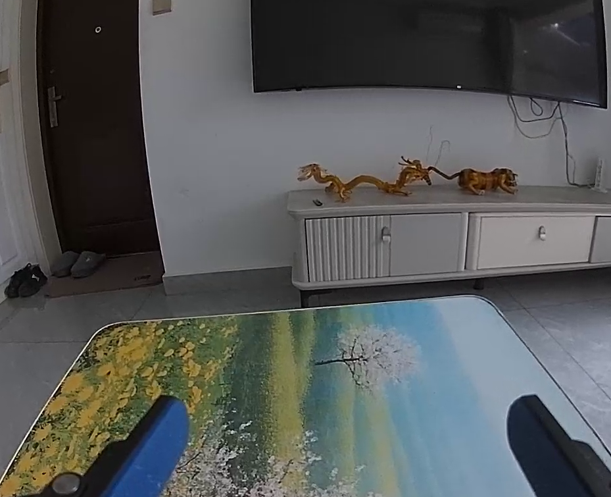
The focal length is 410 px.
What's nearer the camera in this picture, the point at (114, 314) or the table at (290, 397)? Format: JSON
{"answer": "table at (290, 397)"}

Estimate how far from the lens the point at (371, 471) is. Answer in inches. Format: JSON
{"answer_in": 11.4}

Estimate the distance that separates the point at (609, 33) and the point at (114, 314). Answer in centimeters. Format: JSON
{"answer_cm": 269.8}

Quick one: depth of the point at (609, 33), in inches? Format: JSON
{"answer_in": 53.6}

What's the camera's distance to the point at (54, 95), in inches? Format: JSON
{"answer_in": 80.5}

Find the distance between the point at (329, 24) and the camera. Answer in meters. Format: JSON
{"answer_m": 1.344}

